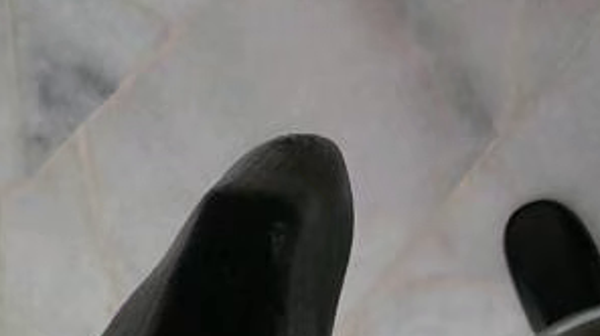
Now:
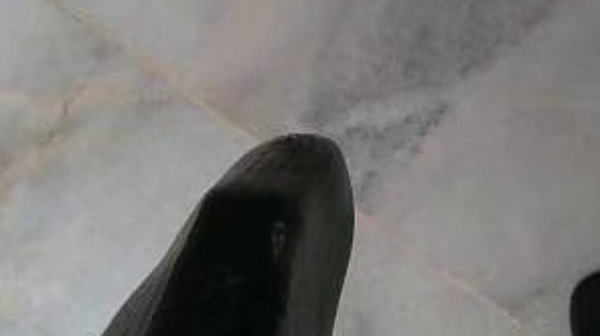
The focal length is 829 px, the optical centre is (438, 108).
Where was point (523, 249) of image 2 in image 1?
out of view
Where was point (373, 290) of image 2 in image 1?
out of view
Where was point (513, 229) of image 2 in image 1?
out of view
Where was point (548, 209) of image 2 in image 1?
out of view
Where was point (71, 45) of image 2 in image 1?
out of view
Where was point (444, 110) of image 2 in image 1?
out of view
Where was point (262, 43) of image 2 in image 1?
out of view
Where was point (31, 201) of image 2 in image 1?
out of view
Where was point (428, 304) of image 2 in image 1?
out of view
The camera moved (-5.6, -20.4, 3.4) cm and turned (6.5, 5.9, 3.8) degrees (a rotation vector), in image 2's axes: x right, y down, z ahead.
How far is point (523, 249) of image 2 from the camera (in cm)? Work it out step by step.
Match in image 1: out of view, so can't triangulate
Estimated depth ≈ 68.0 cm
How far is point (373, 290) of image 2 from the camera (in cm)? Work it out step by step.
Match in image 1: out of view, so can't triangulate
Estimated depth ≈ 68.3 cm
